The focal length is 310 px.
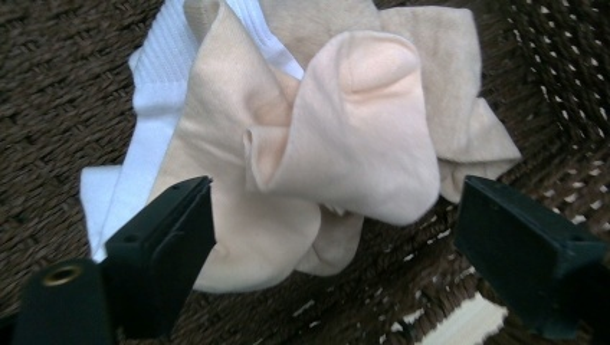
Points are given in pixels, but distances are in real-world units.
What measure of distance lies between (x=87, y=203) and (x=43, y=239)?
0.031 meters

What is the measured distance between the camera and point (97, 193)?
0.483 ft

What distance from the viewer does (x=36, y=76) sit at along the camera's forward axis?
152 millimetres

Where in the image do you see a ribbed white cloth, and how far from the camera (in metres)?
(154, 92), 0.147 metres

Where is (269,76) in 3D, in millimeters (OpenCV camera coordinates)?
(-14, -39, 126)

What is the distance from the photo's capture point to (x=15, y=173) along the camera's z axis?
150 millimetres

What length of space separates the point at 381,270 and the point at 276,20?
154 mm

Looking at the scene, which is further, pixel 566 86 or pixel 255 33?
pixel 566 86

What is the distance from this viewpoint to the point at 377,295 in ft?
0.543

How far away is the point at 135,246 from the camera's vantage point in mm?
61

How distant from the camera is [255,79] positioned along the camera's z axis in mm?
121

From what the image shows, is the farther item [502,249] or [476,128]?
[476,128]

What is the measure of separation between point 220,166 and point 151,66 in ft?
0.190

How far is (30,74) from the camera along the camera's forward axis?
15.2 cm

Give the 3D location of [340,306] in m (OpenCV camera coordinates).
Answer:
(0.020, 0.077, 0.178)

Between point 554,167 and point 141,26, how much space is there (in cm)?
25.7

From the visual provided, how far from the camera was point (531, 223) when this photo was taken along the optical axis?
69mm

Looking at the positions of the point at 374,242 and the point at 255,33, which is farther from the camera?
the point at 374,242
